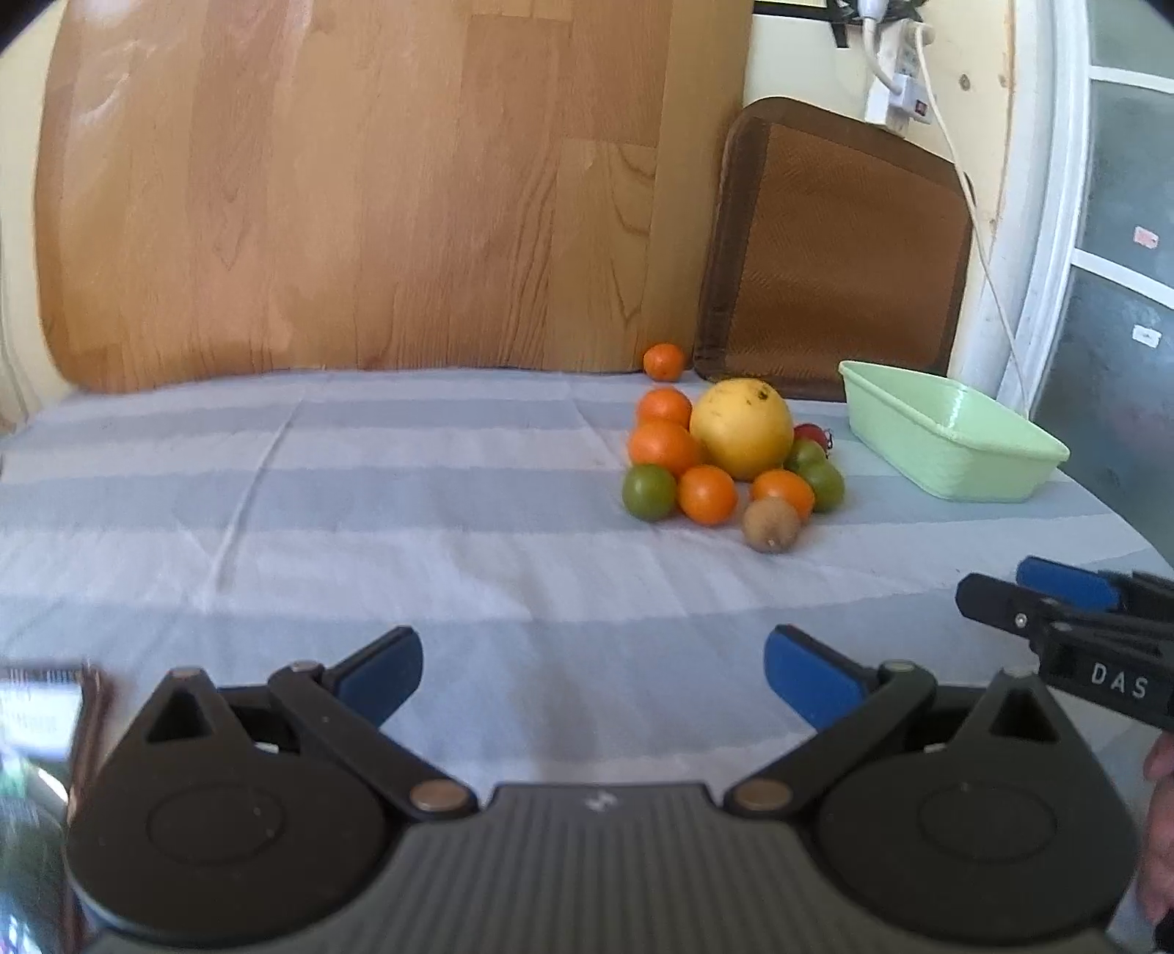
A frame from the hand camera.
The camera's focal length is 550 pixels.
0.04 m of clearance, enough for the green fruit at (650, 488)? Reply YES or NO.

YES

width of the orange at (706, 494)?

3.1 cm

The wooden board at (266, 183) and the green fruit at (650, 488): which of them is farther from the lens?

The wooden board

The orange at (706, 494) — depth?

27.2 cm

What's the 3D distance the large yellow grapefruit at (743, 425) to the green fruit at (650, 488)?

7.5 cm

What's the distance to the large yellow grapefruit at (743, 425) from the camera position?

30.3 cm

